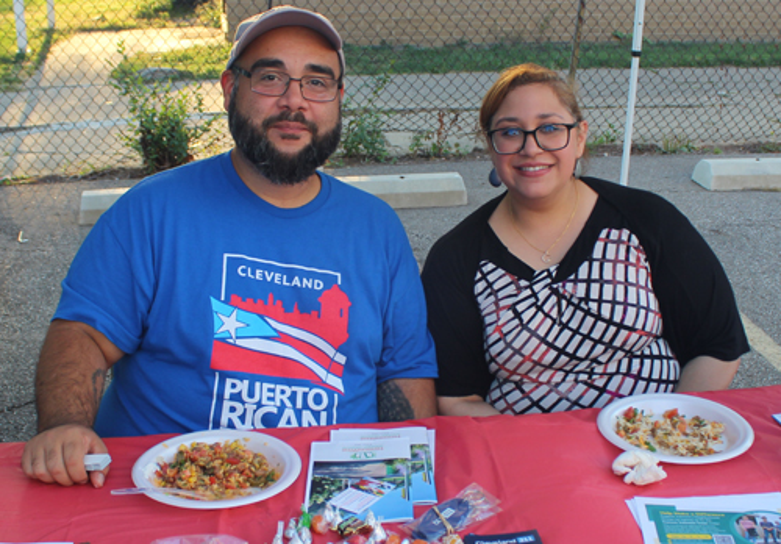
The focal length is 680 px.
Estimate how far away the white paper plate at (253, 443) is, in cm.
148.3
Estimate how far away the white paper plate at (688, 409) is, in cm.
162.9
